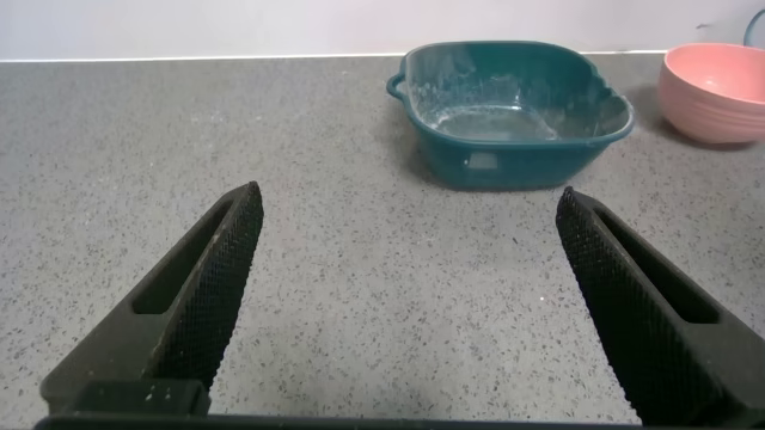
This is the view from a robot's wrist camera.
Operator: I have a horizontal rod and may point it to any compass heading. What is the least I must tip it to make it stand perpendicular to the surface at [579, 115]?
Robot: 15 deg
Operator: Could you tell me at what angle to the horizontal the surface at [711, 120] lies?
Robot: 69 deg
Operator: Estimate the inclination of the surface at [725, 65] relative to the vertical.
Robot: 30 deg
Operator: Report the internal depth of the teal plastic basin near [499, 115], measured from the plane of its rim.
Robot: 72 millimetres
